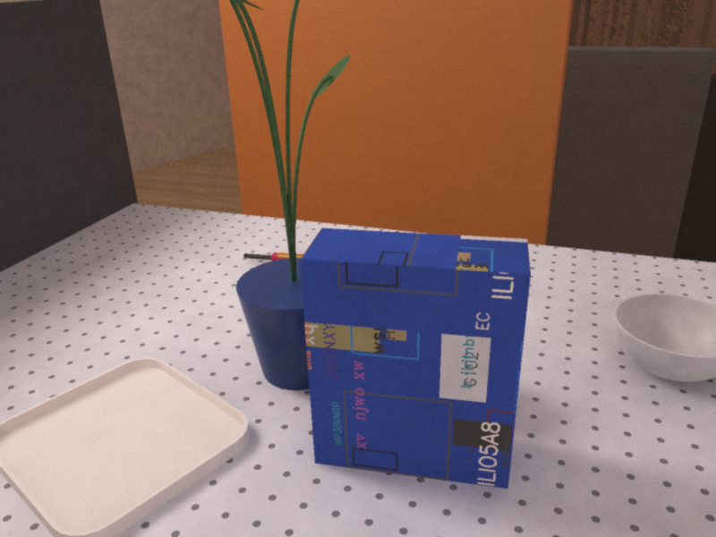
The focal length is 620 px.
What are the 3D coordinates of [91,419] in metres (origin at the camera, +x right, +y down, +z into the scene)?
(-0.244, 0.138, 0.564)

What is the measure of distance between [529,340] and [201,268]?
451 mm

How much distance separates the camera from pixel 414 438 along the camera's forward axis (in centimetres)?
47.7

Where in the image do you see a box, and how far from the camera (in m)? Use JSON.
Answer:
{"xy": [415, 351], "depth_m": 0.442}

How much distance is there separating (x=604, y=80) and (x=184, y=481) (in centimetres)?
220.2

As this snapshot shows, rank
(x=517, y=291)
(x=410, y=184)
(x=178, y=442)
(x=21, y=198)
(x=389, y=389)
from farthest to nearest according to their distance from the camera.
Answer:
(x=410, y=184) > (x=21, y=198) > (x=178, y=442) > (x=389, y=389) > (x=517, y=291)

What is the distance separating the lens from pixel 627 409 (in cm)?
56.2

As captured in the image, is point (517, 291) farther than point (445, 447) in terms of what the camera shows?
No

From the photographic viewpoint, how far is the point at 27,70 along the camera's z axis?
86.7cm

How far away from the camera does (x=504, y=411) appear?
1.472ft

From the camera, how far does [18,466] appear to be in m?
0.512

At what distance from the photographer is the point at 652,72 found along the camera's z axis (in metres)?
2.178

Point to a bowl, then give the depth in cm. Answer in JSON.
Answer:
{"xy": [669, 332], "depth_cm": 65.3}

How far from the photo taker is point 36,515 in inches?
18.38

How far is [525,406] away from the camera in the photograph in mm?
569

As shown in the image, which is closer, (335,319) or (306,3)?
(335,319)

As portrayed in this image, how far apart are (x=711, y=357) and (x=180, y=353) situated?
51.9 centimetres

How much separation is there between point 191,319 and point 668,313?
0.532 m

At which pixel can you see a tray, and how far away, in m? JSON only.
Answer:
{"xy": [117, 447], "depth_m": 0.530}

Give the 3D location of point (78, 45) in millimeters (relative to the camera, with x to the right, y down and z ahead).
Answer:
(-430, -344, 949)
